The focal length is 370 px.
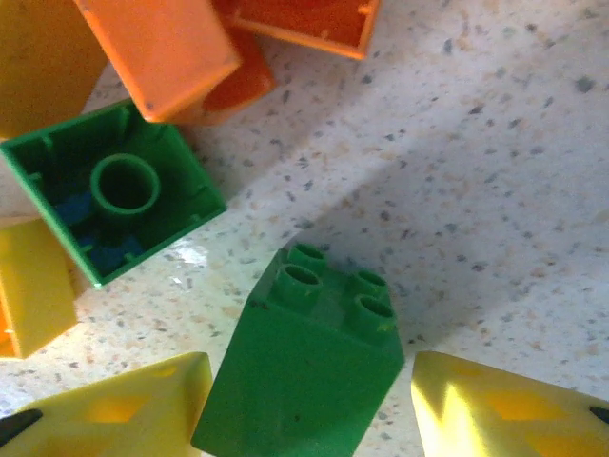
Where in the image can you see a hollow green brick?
[109,195]

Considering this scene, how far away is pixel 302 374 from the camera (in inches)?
2.85

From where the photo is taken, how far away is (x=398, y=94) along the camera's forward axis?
0.086m

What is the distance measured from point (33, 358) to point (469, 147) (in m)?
0.141

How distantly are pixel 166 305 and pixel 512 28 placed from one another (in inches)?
4.33

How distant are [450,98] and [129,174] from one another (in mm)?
74

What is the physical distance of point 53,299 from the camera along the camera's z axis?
3.81 inches

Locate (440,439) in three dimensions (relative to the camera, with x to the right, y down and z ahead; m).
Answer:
(0.029, 0.045, 0.080)

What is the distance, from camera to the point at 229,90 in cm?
8.0

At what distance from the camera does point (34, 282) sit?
0.091 meters

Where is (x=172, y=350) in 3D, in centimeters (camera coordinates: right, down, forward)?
(-3.9, 3.5, 10.9)

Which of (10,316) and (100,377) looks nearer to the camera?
(10,316)

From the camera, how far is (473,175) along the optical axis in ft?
0.290

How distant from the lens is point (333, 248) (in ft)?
0.317

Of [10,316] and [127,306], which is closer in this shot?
[10,316]

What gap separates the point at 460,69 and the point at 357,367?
6.8cm

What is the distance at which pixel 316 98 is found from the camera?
8.8 cm
